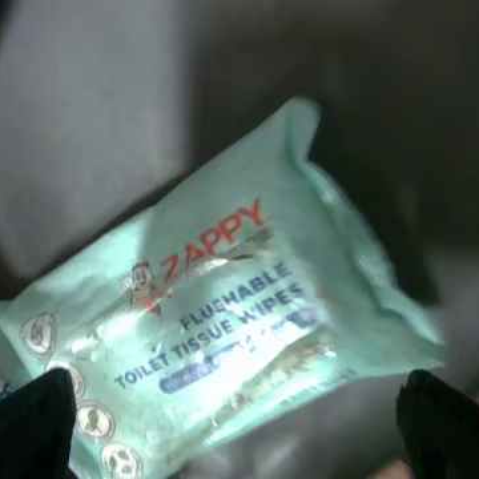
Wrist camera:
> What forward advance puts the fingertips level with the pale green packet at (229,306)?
2.2 cm along the approach axis.
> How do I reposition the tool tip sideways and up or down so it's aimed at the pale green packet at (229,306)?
About 0.1 cm to the left and 0.8 cm up.
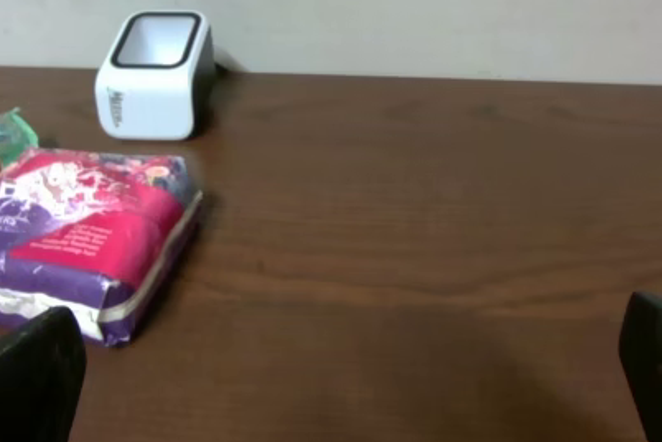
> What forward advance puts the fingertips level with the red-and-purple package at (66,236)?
17.1 cm along the approach axis.
